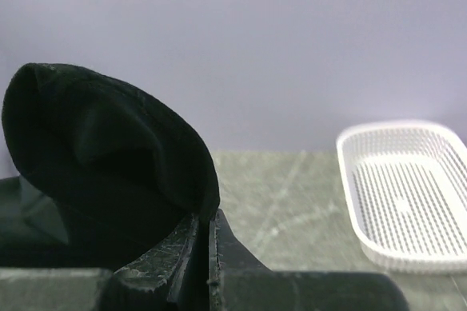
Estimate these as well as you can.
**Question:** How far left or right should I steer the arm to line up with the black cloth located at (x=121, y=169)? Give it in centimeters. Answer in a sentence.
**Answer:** The left/right gap between the gripper fingers and the black cloth located at (x=121, y=169) measures 4.0 cm to the left.

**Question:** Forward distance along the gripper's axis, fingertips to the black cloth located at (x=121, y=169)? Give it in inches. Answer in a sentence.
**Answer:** The black cloth located at (x=121, y=169) lies ahead of the gripper tips, along the gripper axis, by 0.6 in.

